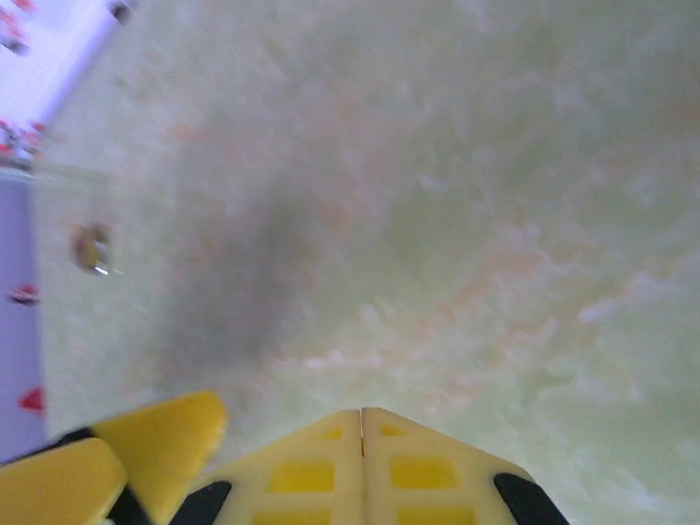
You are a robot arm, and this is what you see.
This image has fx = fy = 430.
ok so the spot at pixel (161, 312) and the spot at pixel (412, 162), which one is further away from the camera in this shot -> The spot at pixel (161, 312)
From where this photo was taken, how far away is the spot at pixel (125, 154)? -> 483 millimeters
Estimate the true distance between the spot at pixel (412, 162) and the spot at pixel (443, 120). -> 29 millimeters
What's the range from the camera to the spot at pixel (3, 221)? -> 721 millimeters
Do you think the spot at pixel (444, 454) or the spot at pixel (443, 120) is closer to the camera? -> The spot at pixel (444, 454)
